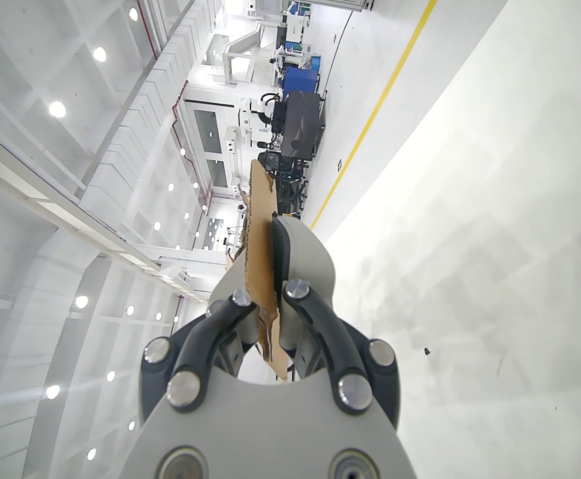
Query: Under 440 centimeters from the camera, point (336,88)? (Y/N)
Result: Y
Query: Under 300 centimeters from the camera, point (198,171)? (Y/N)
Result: N
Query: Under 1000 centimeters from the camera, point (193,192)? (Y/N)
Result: Y
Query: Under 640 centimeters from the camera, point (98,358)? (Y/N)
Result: Y
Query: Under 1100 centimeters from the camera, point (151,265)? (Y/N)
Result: Y
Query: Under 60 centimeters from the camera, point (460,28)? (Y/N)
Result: N
